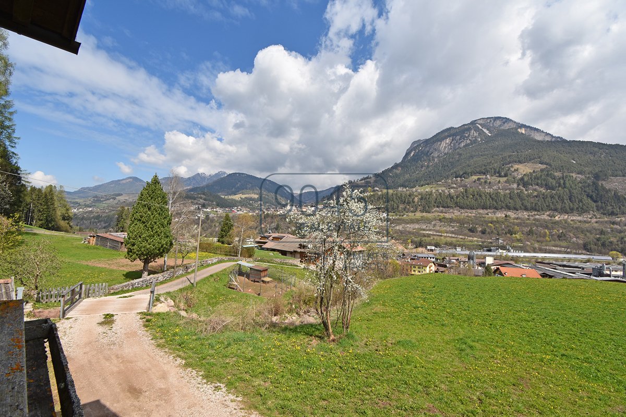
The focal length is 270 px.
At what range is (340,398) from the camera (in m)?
8.57

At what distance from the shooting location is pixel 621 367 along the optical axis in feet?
36.4

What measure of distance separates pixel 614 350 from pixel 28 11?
2206cm

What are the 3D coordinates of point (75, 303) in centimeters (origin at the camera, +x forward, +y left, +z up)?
(1614, 1438, -573)

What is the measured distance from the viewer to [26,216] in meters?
65.4

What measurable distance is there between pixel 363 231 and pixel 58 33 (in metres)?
11.5

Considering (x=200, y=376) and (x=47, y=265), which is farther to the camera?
(x=47, y=265)

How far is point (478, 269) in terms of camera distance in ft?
223

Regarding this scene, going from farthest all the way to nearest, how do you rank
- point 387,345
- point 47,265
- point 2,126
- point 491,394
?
point 2,126 > point 47,265 > point 387,345 > point 491,394

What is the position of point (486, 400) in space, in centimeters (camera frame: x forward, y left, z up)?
(886, -576, -637)

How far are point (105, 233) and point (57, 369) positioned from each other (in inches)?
2306

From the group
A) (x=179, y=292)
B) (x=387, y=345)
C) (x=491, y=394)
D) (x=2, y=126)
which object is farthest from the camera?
(x=2, y=126)

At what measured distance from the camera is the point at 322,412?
7855mm

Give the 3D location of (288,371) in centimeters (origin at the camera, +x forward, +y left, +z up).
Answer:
(1000, 93, -611)

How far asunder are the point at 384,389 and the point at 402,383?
0.99 meters

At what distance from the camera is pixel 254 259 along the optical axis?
1826 inches

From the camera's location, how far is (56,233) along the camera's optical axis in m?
52.9

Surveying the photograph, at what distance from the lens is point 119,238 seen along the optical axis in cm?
4550

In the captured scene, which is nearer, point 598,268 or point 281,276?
point 281,276

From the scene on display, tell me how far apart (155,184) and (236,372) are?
2245 cm

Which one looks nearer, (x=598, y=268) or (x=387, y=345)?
(x=387, y=345)

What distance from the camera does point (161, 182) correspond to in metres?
29.9

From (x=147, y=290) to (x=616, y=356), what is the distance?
29079mm
